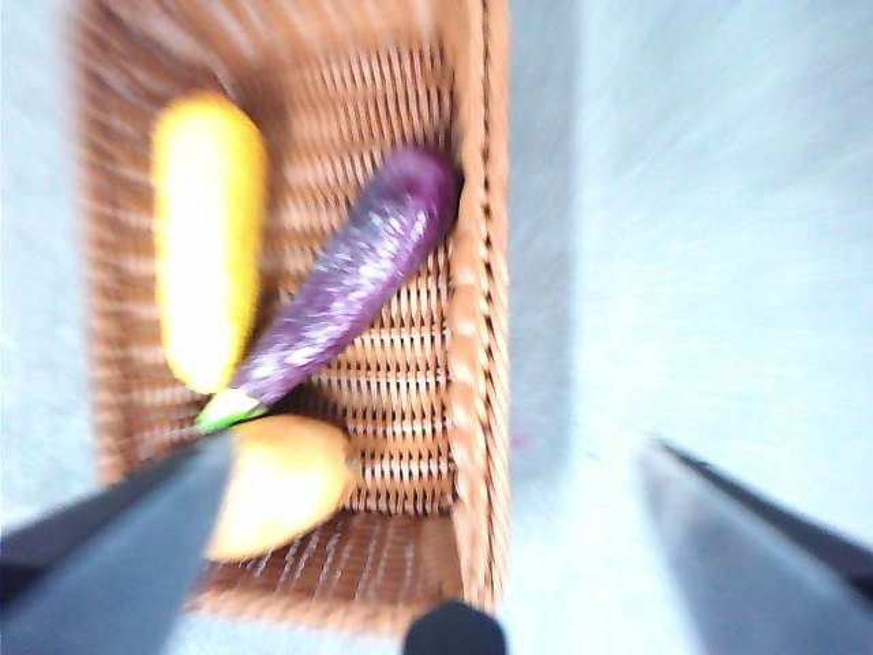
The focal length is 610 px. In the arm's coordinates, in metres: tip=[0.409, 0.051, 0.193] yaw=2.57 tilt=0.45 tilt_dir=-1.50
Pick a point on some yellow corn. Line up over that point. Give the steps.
Yellow corn: at (206, 232)
Where the gripper would land: (550, 383)
Offset right in the image ≈ -0.141 m
Offset up in the image ≈ 0.066 m
Image right, in the arm's axes = (cos(yaw), sin(yaw)) = (cos(2.57), sin(2.57)) = (-0.841, 0.541)
Image up, in the arm's axes = (-sin(yaw), cos(yaw)) = (-0.541, -0.841)
Move = offset right × image right + offset up × image up = -0.141 × (-0.841, 0.541) + 0.066 × (-0.541, -0.841) = (0.083, -0.132) m
Target = tip + move = (0.409, 0.051) + (0.083, -0.132) = (0.492, -0.081) m
Distance to move = √(0.083² + (-0.132)²) = 0.156 m
Lined up before moving (within 0.02 m)? 0.156 ≥ 0.02, so no
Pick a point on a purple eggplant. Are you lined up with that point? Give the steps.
Purple eggplant: at (348, 280)
Where the gripper would land: (550, 383)
Offset right in the image ≈ -0.080 m
Offset up in the image ≈ 0.046 m
Image right, in the arm's axes = (cos(yaw), sin(yaw)) = (cos(2.57), sin(2.57)) = (-0.841, 0.541)
Image up, in the arm's axes = (-sin(yaw), cos(yaw)) = (-0.541, -0.841)
Move = offset right × image right + offset up × image up = -0.080 × (-0.841, 0.541) + 0.046 × (-0.541, -0.841) = (0.042, -0.082) m
Target = tip + move = (0.409, 0.051) + (0.042, -0.082) = (0.451, -0.031) m
Distance to move = √(0.042² + (-0.082)²) = 0.092 m
Lined up (within 0.02 m)? 0.092 ≥ 0.02, so no
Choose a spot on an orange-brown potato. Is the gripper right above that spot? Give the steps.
Orange-brown potato: at (280, 483)
Where the gripper would land: (550, 383)
Offset right in the image ≈ -0.105 m
Offset up in the image ≈ -0.040 m
Image right, in the arm's axes = (cos(yaw), sin(yaw)) = (cos(2.57), sin(2.57)) = (-0.841, 0.541)
Image up, in the arm's axes = (-sin(yaw), cos(yaw)) = (-0.541, -0.841)
Move = offset right × image right + offset up × image up = -0.105 × (-0.841, 0.541) + (-0.040) × (-0.541, -0.841) = (0.110, -0.023) m
Target = tip + move = (0.409, 0.051) + (0.110, -0.023) = (0.519, 0.028) m
Distance to move = √(0.110² + (-0.023)²) = 0.112 m
Lined up (within 0.02 m)? 0.112 ≥ 0.02, so no
